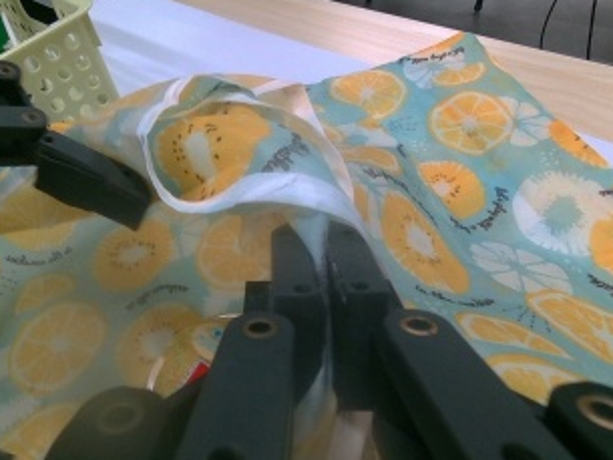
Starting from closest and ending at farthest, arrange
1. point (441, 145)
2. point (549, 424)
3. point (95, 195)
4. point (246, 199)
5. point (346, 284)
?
1. point (549, 424)
2. point (346, 284)
3. point (246, 199)
4. point (95, 195)
5. point (441, 145)

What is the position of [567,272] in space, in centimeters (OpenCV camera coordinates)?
(11.5, 1.9, 20.2)

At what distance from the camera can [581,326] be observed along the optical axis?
18.7 cm

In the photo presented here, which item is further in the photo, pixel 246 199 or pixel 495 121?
pixel 495 121

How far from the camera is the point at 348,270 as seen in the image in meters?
0.086

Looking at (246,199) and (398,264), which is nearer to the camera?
(246,199)

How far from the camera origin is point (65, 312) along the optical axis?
209mm

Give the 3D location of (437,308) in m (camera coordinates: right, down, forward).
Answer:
(0.057, 0.034, 0.196)

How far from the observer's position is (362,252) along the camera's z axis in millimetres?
93

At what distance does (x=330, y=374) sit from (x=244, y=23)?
1.380 ft

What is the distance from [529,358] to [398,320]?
0.434 ft

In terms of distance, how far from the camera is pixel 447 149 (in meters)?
0.258

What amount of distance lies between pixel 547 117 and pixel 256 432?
0.270 metres

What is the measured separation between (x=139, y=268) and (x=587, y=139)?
0.826 feet

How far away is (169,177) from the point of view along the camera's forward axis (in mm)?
150

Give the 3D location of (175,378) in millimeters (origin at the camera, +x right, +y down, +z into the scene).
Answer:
(-56, 63, 182)

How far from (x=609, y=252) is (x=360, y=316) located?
17.8cm

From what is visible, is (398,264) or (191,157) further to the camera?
(398,264)

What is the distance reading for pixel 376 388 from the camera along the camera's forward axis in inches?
3.03

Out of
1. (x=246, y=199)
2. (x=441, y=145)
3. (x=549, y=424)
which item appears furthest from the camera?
(x=441, y=145)

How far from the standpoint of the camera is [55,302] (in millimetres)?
212

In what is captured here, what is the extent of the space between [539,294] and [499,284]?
16 mm

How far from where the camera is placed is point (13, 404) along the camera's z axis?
188 millimetres
